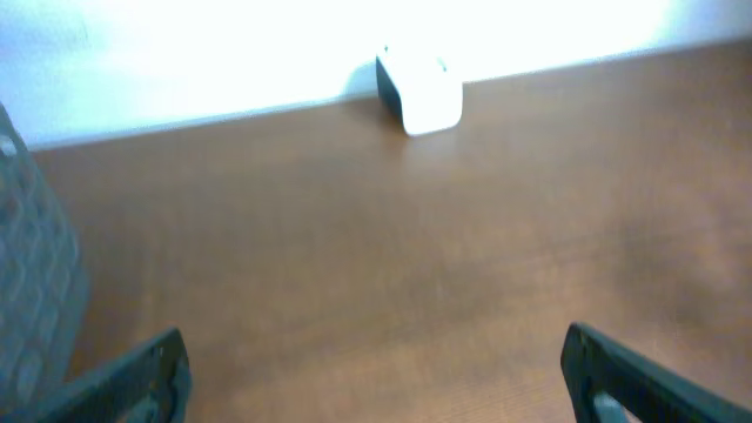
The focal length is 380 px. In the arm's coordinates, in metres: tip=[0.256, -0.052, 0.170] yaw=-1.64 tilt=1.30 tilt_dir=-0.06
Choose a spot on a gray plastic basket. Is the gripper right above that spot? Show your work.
Gray plastic basket: at (42, 277)
Where the gripper would land: below the picture
Offset right in the picture ≈ -0.237 m
Offset up in the picture ≈ 0.116 m
Picture right, in the arm's axes = (cos(yaw), sin(yaw)) = (cos(-1.64), sin(-1.64)) = (-0.069, -0.998)
Picture up, in the arm's axes = (-sin(yaw), cos(yaw)) = (0.998, -0.069)
Move = offset right × picture right + offset up × picture up = -0.237 × (-0.069, -0.998) + 0.116 × (0.998, -0.069) = (0.132, 0.229) m
Target = tip + move = (0.256, -0.052) + (0.132, 0.229) = (0.388, 0.177) m
Length of the move = √(0.132² + 0.229²) = 0.264 m
Lined up (within 0.02 m)? 0.264 ≥ 0.02, so no
